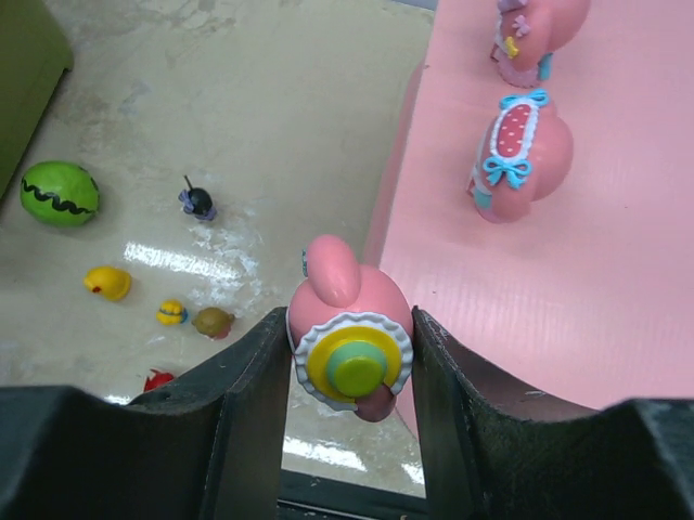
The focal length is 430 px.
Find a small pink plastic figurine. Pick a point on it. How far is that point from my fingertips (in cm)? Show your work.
Where the fingertips would meet: at (351, 318), depth ≈ 14.9 cm
Small pink plastic figurine: at (348, 313), depth ≈ 11.7 cm
Forward = object depth − fingertip depth = 11.7 − 14.9 = -3.2 cm
Right of the fingertips ≈ -0.1 cm
Down from the fingertips ≈ -0.5 cm
Straight-line distance = √(forward² + right² + down²) = √((-3.2)² + (-0.1)² + (-0.5)²) = 3.2 cm
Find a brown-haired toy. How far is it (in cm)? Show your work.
Position in the image: (213, 322)
Edges: (197, 315), (230, 329)
Apparent span = √((230 − 197)² + (329 − 315)²) = 36 px
Real span ≈ 4.4 cm
Depth = focal length × real span ÷ apparent span = 430 × 4.4 ÷ 36 = 52.6 cm
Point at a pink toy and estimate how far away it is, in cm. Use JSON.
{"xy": [534, 27], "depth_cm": 18.7}
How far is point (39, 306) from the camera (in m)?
0.536
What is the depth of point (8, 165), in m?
0.532
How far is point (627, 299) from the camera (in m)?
0.209
